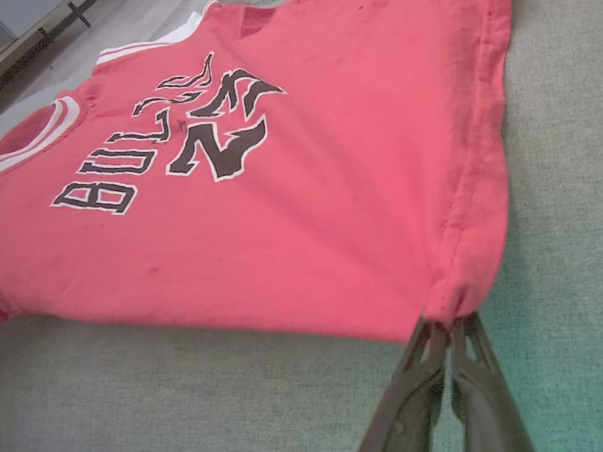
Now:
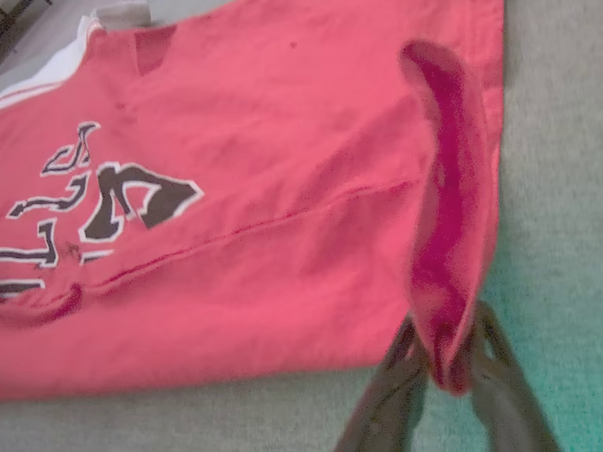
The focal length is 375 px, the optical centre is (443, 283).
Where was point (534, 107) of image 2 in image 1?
[535, 124]
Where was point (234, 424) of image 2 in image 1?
[273, 368]
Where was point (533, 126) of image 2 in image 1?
[533, 138]
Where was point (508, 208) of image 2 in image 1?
[511, 200]
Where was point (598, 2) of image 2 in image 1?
[589, 46]
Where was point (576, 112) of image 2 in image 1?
[569, 128]
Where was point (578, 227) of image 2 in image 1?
[567, 215]
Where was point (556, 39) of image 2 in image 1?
[555, 73]
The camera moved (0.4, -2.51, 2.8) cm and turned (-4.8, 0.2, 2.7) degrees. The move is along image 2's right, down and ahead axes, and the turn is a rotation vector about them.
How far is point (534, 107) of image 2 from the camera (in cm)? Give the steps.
Match in image 1: (535, 124)
Lens distortion: small
With the camera's turn undone = (535, 124) rotated by (4.8, -0.2, -2.7) degrees = (529, 81)
Disparity in y = 81 - 107 = -26 px
Pixels from centre = 81 - 283 = -202 px
Depth = (focal length × move down - pixels from centre × move ahead) / disparity = (375 × (-2.51) - (-202) × 2.8) / (-26) = (-941.25 - (-565.6)) / (-26) = -375.65 / (-26) = 14.4 cm
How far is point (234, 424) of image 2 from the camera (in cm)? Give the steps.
Match in image 1: (273, 368)
Lens distortion: small
With the camera's turn undone = (273, 368) rotated by (4.8, -0.2, -2.7) degrees = (278, 343)
Disparity in y = 343 - 424 = -81 px
Pixels from centre = 343 - 283 = 60 px
Depth = (focal length × move down - pixels from centre × move ahead) / disparity = (375 × (-2.51) - 60 × 2.8) / (-81) = (-941.25 - 168) / (-81) = -1109.25 / (-81) = 13.7 cm
